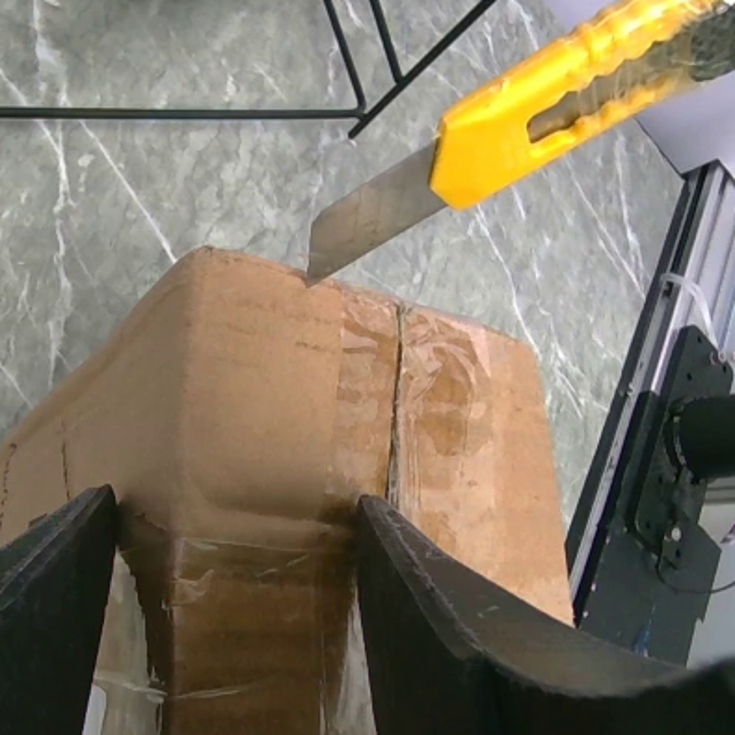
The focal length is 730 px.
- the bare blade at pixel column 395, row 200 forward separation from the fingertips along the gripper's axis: 4 cm
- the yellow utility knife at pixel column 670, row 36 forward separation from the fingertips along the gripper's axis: 4 cm
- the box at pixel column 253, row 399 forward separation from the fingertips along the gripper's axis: 1 cm
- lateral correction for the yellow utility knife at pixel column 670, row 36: right: 7 cm
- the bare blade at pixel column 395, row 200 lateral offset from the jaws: right: 3 cm
